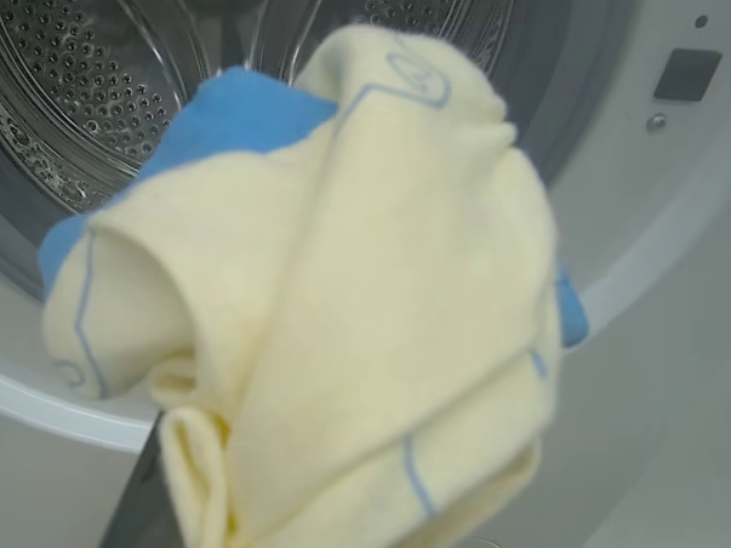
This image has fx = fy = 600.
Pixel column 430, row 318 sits 78 mm from the camera.
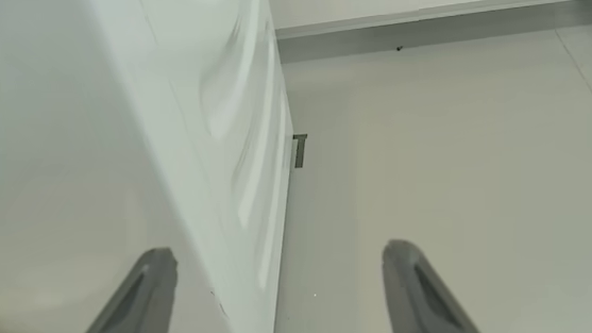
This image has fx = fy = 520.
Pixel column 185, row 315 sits 402 mm from the camera.
